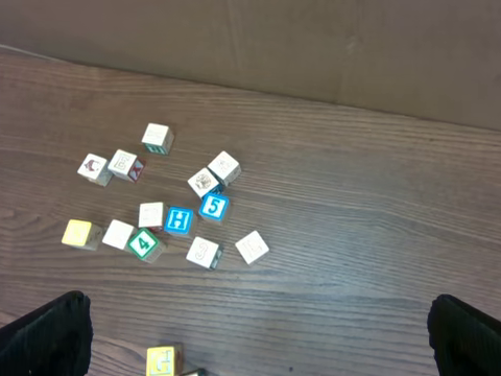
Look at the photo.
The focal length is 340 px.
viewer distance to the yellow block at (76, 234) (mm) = 417
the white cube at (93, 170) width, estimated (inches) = 1.6
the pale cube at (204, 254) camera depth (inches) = 15.8
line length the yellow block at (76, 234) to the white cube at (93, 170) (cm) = 8.7
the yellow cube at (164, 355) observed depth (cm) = 36.1
